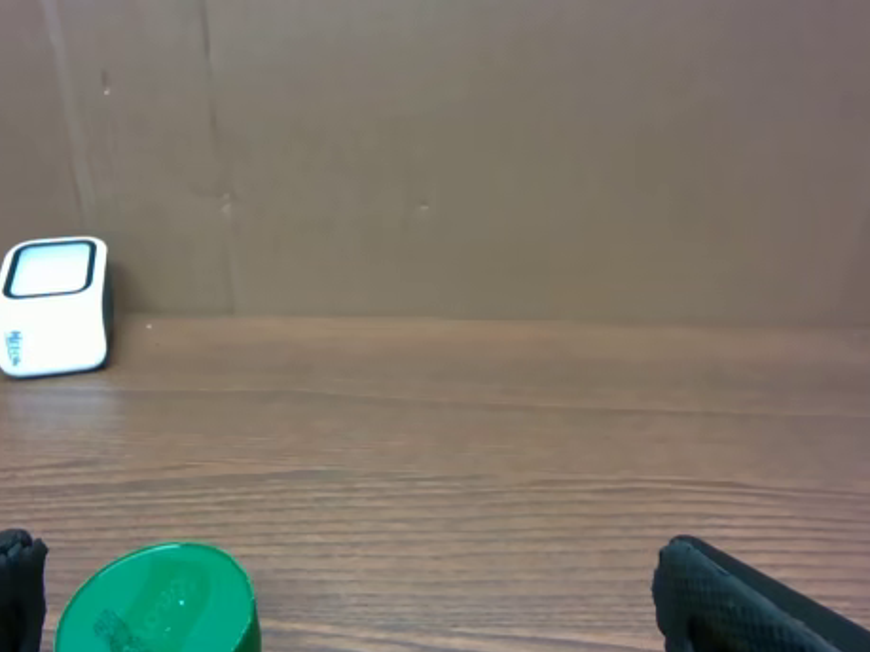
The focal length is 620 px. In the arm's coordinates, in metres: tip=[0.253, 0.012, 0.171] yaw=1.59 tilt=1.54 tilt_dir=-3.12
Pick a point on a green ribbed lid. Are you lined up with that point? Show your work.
Green ribbed lid: at (160, 622)
Spot straight below the gripper: below the image
Gap right in the image ≈ -0.070 m
Gap up in the image ≈ 0.072 m
Image right, in the arm's axes = (cos(yaw), sin(yaw)) = (cos(1.59), sin(1.59)) = (-0.019, 1.000)
Image up, in the arm's axes = (-sin(yaw), cos(yaw)) = (-1.000, -0.019)
Move = gap right × image right + gap up × image up = -0.070 × (-0.019, 1.000) + 0.072 × (-1.000, -0.019) = (-0.071, -0.071) m
Target = tip + move = (0.253, 0.012) + (-0.071, -0.071) = (0.182, -0.059) m
Length of the move = √((-0.071)² + (-0.071)²) = 0.100 m
Lined up (within 0.02 m)? 0.100 ≥ 0.02, so no
